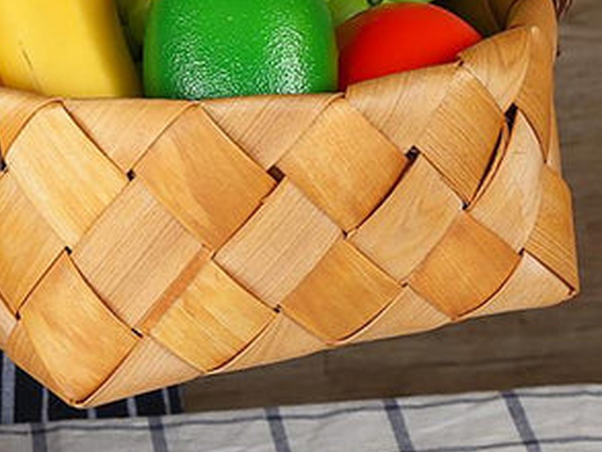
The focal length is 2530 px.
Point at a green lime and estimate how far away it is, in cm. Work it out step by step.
Position in the image: (237, 27)
Endpoints: (146, 29), (331, 27)
Apparent span = √((331 - 146)² + (29 - 27)²) = 185 px
Real span ≈ 6.7 cm
Distance from the camera = focal length · real span / apparent span = 2530 · 6.7 / 185 = 91.6 cm
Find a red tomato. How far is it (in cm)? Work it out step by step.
Position in the image: (399, 40)
Endpoints: (340, 52), (471, 27)
Apparent span = √((471 - 340)² + (52 - 27)²) = 133 px
Real span ≈ 5.0 cm
Distance from the camera = focal length · real span / apparent span = 2530 · 5.0 / 133 = 95.1 cm
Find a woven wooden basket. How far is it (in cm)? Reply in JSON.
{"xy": [216, 183], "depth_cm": 88.1}
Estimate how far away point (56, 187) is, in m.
0.883
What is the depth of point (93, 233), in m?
0.887
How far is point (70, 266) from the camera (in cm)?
89.4
